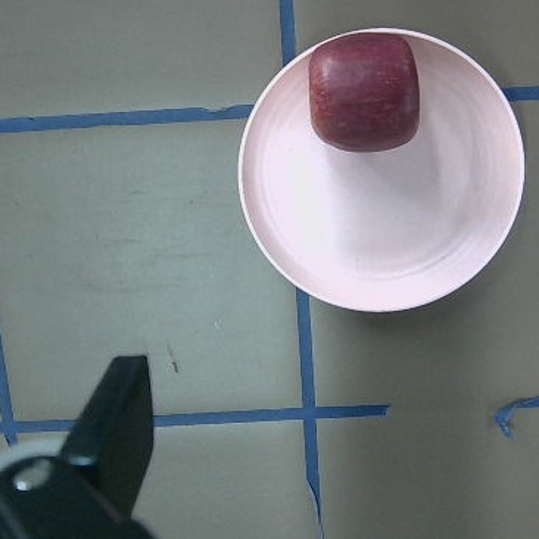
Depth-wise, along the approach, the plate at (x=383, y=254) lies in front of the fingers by 340 millimeters.
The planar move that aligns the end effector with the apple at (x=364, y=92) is 17 millimeters right and 52 millimeters up.
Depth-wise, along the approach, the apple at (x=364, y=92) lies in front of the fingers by 266 millimeters.
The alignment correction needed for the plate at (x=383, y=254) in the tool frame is 37 millimeters right and 68 millimeters down.
